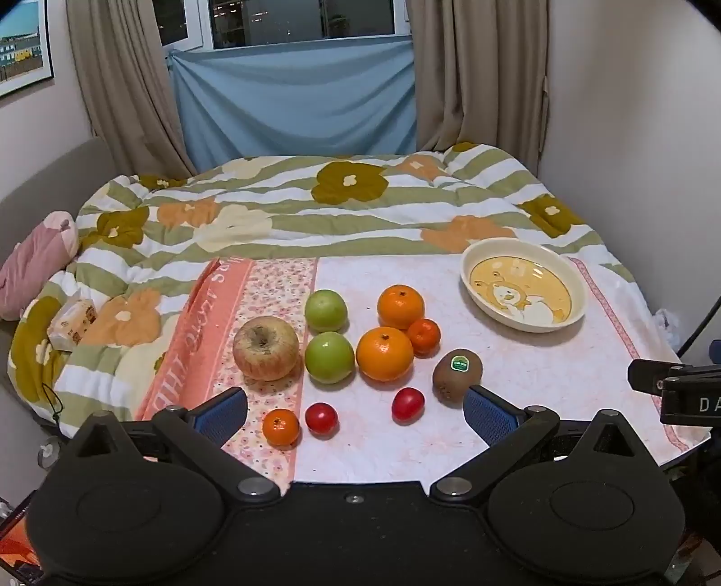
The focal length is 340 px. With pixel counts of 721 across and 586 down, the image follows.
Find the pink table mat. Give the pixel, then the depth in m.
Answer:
(519, 373), 0.358 m

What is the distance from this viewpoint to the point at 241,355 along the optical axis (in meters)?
0.333

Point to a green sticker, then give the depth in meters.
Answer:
(460, 363), 0.329 meters

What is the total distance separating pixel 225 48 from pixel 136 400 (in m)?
1.535

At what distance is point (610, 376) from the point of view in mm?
337

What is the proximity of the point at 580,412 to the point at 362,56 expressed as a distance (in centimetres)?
158.4

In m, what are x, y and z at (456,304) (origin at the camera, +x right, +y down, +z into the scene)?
(0.138, -0.012, 0.445)

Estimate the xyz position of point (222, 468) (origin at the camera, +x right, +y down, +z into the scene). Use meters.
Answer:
(-0.030, 0.035, 0.066)

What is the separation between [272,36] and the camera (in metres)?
1.123

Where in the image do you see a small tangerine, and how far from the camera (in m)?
[423,336], 0.373 m

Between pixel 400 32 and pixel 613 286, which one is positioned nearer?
pixel 613 286

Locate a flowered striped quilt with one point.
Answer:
(315, 212)

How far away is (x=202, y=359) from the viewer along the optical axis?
15.50 inches

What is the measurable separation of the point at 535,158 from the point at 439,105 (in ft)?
1.863

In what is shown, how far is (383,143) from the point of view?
152.2 cm

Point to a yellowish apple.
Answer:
(266, 348)

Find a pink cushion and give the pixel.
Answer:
[31,262]

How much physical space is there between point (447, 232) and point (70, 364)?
1.041 meters

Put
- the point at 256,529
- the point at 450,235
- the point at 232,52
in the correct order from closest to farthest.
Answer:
the point at 256,529, the point at 450,235, the point at 232,52

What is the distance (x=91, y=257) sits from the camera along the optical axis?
0.789 meters

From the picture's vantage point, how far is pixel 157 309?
2.506ft

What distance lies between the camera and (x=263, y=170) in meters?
1.210

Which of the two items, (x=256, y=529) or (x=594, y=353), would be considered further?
(x=594, y=353)
